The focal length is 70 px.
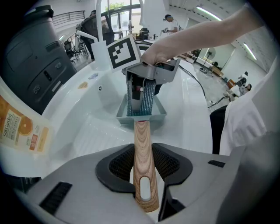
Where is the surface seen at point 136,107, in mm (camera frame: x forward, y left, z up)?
(184, 14, 11)

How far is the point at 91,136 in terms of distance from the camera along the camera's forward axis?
151 millimetres

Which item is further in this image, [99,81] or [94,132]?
[99,81]

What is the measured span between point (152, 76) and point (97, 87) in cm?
20.3

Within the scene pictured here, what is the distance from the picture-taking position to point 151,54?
0.378 feet

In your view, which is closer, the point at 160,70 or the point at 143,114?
the point at 160,70

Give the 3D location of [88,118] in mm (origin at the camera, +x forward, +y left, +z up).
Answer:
(182, 174, -23)

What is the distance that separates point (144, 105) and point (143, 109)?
0.01 metres

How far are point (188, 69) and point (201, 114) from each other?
0.26 metres

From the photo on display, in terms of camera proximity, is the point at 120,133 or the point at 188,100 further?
the point at 188,100

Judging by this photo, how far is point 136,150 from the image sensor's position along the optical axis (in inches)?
3.96

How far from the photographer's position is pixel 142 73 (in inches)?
4.61

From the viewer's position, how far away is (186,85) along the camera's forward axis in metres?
0.21

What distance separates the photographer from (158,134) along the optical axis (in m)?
0.17

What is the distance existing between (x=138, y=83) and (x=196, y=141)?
195 mm

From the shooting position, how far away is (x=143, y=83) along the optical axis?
148mm

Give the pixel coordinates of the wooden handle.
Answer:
(141, 135)

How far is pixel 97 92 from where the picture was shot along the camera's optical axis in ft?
0.71
